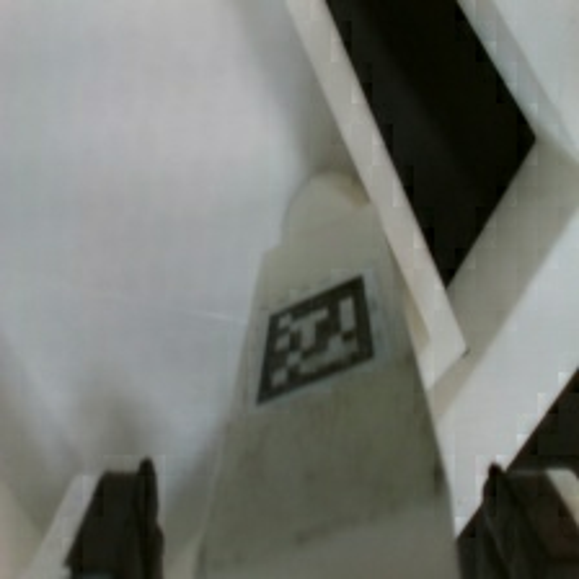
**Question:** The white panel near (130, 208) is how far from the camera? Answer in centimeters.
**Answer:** About 13.7cm.

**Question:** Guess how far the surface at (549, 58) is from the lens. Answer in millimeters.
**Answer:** Somewhere near 96mm.

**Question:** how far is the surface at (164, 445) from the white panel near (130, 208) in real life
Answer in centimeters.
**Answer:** Around 5.3cm, point to point.

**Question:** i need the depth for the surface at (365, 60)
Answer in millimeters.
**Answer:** 122mm, roughly.

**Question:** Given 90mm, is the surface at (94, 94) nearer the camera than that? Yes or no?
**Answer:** no

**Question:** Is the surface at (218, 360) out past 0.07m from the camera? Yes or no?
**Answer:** yes

